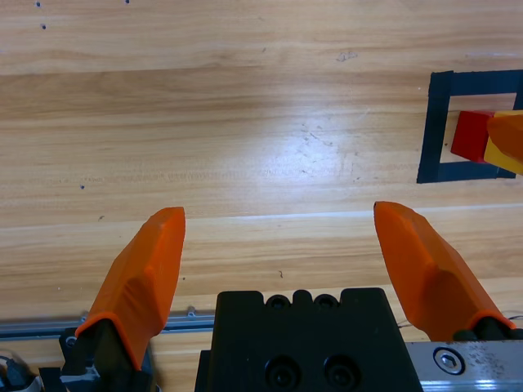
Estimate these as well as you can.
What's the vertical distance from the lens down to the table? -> 29.7 cm.
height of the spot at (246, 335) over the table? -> 24.2 cm.
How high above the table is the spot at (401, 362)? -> 25.0 cm.
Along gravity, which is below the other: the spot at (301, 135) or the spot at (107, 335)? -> The spot at (301, 135).
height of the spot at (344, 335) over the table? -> 24.3 cm.
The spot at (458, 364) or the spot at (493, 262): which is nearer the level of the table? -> The spot at (493, 262).
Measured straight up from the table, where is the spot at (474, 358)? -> 24.6 cm.
